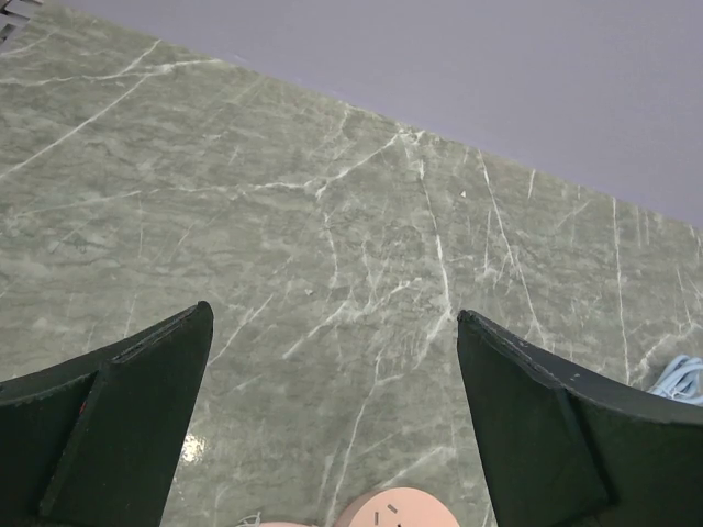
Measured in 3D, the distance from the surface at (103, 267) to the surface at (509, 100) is 48.3 centimeters.
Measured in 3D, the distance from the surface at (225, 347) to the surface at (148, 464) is 24.6 centimeters.
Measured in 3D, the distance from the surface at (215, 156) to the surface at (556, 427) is 41.8 centimeters.
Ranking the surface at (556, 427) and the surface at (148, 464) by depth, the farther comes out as the surface at (148, 464).
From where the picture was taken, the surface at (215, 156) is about 43.1 centimeters away.
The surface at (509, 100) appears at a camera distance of 52.9 centimeters.
